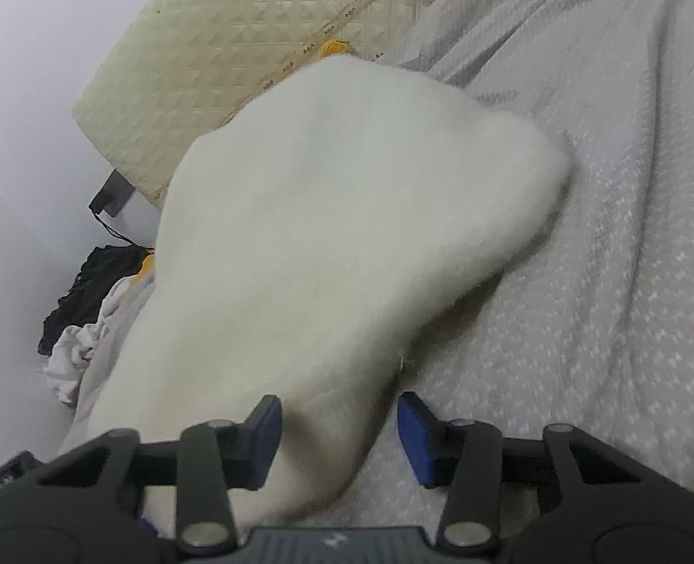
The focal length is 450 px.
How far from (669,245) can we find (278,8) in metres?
0.95

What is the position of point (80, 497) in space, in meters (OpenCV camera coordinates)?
(-0.043, 0.034, 0.056)

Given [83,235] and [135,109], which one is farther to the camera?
[83,235]

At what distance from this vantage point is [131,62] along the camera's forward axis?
90.2 centimetres

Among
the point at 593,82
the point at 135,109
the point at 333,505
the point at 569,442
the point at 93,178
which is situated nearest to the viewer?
the point at 569,442

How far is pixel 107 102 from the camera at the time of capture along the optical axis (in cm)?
96.5

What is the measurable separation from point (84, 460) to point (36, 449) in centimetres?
121.8

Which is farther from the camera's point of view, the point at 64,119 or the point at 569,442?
the point at 64,119

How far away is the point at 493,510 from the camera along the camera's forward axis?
0.200ft

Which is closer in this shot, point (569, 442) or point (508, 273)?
point (569, 442)

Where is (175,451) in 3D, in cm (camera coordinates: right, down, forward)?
(-3.5, 3.5, 8.2)

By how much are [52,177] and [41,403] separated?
2.293 ft

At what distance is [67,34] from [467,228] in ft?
4.29

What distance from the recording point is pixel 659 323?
91 millimetres

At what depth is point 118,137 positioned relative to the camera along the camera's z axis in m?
1.01

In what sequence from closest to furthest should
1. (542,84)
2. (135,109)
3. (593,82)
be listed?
(593,82), (542,84), (135,109)

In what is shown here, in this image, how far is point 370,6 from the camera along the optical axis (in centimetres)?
80.0

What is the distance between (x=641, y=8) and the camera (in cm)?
22.0

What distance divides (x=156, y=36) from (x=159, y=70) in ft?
0.29

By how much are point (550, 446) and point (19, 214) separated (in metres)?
1.68

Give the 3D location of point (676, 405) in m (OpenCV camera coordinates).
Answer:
(0.072, 0.026, 0.074)

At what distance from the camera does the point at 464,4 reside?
45.1cm

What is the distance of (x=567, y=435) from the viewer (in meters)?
0.08
